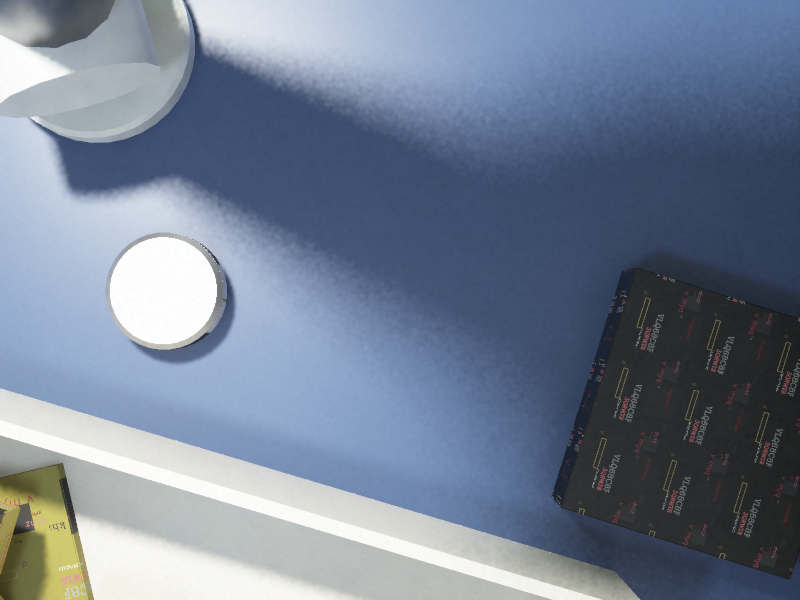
Q1. how wide the can located at <166, 291> is?
A1. Close to 0.086m.

Q2. What's the camera depth reading for the can located at <166, 291>?
A2. About 1.061m.

